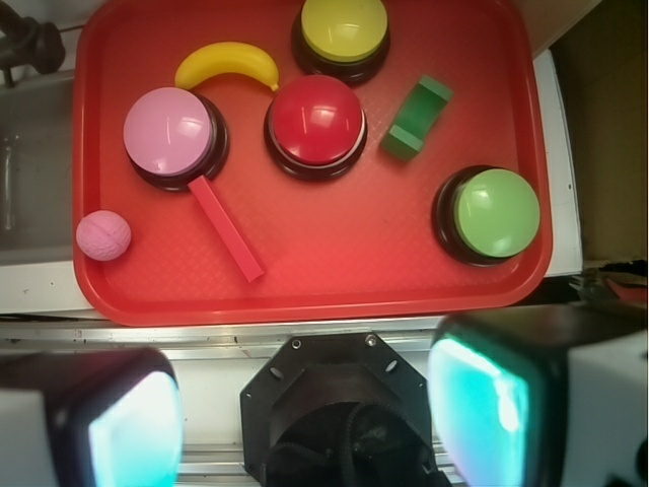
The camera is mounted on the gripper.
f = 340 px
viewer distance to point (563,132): 30.8 centimeters
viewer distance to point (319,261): 29.5 centimeters
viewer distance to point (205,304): 28.7 centimeters
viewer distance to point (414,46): 30.4 centimeters
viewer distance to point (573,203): 30.5 centimeters
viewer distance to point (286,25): 30.2 centimeters
